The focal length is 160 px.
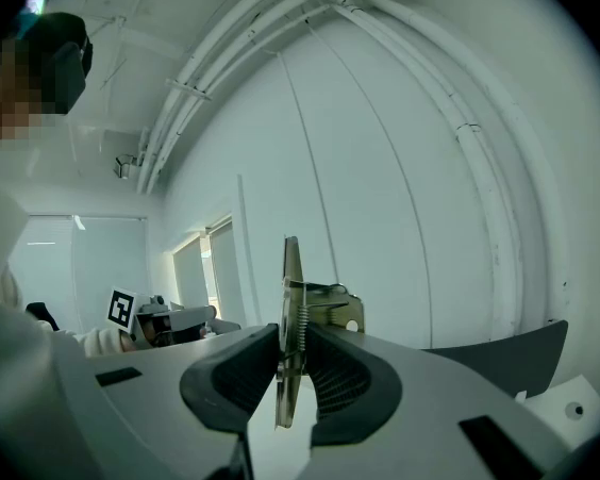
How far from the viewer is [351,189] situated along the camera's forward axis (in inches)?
21.63

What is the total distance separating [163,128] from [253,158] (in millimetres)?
1218

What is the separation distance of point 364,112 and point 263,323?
3.464 ft

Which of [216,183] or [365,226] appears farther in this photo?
[216,183]

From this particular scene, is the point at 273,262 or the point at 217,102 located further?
the point at 217,102

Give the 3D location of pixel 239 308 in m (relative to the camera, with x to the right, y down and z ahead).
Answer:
(-0.470, 0.537, 1.152)

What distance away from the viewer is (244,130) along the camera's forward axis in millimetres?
905

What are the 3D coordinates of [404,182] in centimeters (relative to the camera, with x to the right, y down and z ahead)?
(33.1, -18.2, 44.6)

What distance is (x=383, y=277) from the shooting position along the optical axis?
484 millimetres

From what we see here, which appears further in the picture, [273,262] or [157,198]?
[157,198]

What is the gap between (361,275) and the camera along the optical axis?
0.527 m

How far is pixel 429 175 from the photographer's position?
399 mm

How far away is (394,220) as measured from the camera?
46.9 centimetres

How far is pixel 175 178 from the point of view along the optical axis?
5.499 ft

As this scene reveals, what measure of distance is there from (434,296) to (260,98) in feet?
4.440

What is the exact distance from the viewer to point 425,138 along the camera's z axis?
1.295 ft

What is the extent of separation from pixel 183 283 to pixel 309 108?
7.290 feet
